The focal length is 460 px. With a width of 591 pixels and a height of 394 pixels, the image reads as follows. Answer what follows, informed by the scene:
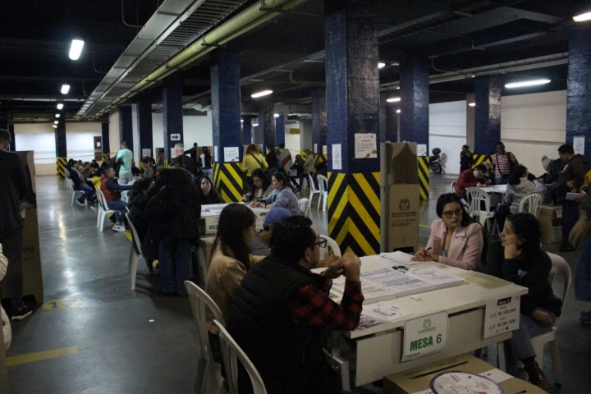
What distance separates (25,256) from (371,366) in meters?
3.65

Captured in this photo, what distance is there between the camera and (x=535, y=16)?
7.23 m

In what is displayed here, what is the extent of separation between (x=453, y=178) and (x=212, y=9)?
1453 centimetres

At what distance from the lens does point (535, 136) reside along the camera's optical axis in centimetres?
1581

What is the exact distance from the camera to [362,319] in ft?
6.28

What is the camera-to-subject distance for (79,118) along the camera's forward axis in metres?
23.3

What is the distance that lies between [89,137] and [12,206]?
24937 mm

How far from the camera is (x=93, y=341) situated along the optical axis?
3.54m

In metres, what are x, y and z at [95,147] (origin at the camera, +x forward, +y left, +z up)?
(26.70, 11.49, 2.86)

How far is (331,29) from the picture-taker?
5.20m

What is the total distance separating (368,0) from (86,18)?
5554 millimetres

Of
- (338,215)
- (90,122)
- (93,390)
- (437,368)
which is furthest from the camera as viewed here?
(90,122)

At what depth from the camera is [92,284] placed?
5.04 metres

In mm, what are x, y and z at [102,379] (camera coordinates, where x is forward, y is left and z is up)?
(2959, 1232, -1164)

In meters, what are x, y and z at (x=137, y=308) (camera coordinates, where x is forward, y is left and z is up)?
(4.26, 1.45, -1.02)

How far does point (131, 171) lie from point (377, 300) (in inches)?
403

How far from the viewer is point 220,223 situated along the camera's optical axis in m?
2.47

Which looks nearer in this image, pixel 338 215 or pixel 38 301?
pixel 38 301

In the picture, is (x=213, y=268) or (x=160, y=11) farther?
(x=160, y=11)

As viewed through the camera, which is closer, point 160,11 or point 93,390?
point 93,390

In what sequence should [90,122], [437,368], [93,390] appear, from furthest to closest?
[90,122] > [93,390] > [437,368]

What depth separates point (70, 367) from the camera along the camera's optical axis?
3.13 m

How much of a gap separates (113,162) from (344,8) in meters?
8.78
